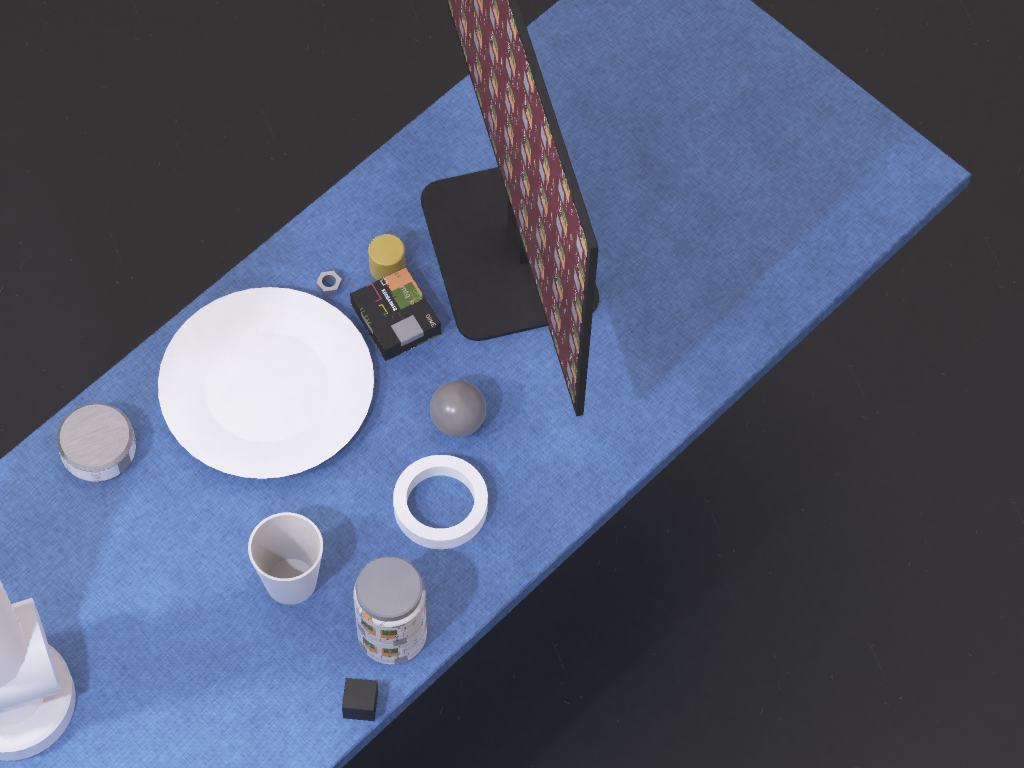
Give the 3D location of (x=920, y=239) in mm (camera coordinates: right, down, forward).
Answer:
(599, -212, 3690)

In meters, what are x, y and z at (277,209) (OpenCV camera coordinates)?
(-0.344, -0.256, 3.697)

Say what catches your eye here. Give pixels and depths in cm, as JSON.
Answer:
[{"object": "plate", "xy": [265, 382], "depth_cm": 286.8}, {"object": "jar", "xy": [390, 610], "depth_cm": 260.2}]

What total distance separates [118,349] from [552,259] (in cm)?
112.9

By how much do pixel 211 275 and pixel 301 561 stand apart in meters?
0.967

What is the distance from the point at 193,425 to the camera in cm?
283.2

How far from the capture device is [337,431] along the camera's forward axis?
2.830 m

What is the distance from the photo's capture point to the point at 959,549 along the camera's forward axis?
136.32 inches

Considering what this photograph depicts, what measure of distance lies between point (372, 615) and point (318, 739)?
0.548 feet

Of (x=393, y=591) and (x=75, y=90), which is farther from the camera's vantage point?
(x=75, y=90)

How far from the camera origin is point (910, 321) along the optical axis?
3626 millimetres

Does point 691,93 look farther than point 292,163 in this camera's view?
No

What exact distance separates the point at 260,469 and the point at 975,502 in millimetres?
1156

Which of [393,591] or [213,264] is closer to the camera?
[393,591]

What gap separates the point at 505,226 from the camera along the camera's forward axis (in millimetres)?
2961

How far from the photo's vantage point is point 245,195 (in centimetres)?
370.7

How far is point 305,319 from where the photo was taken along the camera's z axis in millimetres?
2898

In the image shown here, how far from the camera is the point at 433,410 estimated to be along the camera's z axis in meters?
2.809
